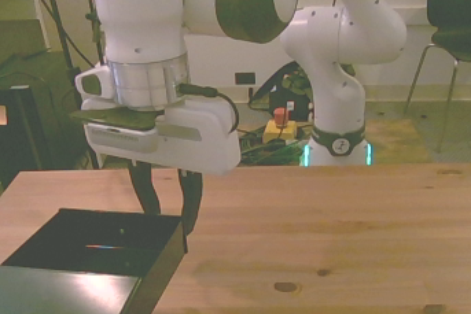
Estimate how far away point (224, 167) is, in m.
0.578
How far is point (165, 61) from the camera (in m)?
0.547
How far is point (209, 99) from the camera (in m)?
0.563
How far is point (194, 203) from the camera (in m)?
0.635
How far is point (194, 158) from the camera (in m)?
0.590
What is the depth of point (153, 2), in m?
0.516
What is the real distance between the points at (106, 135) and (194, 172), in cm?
12.0
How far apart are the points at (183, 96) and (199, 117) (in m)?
0.035
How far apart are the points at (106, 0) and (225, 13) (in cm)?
11.7
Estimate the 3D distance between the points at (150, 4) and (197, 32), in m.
0.095
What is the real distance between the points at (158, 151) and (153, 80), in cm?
9.0
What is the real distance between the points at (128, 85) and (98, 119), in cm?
10.0
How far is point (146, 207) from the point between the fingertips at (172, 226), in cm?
4.1
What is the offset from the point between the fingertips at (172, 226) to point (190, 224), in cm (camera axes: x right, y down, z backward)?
2.7, -0.5, 3.4
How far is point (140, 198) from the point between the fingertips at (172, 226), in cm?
5.4
